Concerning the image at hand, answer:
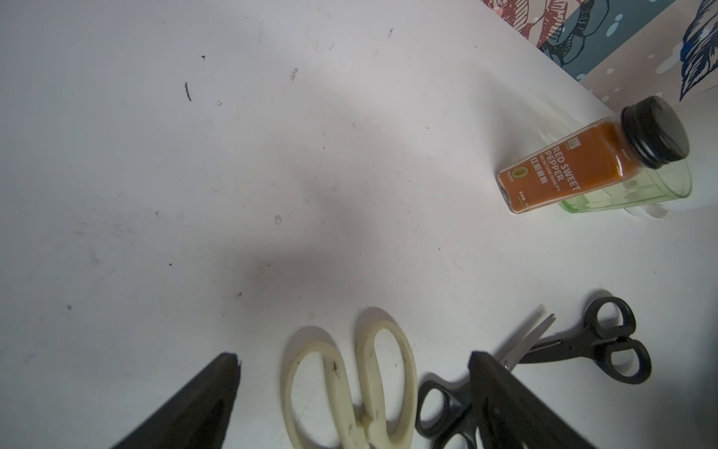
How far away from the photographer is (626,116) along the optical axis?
6.49 inches

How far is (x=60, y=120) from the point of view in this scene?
0.137 meters

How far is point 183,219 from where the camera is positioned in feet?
0.478

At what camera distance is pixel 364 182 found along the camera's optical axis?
195 mm

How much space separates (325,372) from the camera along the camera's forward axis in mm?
152

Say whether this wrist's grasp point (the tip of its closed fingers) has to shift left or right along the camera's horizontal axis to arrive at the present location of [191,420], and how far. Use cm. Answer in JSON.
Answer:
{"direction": "left", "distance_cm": 4.5}

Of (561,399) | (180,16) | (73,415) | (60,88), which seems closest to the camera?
(73,415)

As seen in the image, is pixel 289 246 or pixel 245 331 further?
pixel 289 246

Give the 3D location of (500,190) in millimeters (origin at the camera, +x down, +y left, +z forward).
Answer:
(-27, -143, 248)

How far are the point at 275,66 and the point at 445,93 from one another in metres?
0.165

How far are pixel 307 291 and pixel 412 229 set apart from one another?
9.3cm

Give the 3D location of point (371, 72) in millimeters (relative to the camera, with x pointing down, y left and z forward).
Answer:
(-124, -15, 227)

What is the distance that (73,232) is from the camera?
12.7 centimetres

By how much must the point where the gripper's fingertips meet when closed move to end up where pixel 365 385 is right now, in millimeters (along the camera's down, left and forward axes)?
(42, -6, 55)

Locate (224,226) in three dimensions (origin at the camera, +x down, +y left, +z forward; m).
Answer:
(0.004, 0.079, 0.152)

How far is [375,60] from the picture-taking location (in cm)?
23.2

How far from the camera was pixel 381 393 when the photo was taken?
0.150 metres

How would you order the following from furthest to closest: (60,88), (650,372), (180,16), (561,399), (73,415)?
(650,372)
(561,399)
(180,16)
(60,88)
(73,415)

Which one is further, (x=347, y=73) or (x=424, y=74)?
(x=424, y=74)

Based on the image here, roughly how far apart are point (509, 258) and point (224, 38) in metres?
0.288

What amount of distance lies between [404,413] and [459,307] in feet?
0.266

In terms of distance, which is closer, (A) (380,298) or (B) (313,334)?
(B) (313,334)

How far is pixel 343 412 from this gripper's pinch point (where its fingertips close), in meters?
0.069

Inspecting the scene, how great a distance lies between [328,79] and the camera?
20.8 centimetres

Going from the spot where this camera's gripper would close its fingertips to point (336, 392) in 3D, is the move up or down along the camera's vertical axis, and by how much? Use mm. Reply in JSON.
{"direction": "down", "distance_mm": 41}

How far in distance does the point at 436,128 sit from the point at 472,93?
76mm

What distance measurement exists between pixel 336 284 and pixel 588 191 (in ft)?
0.660
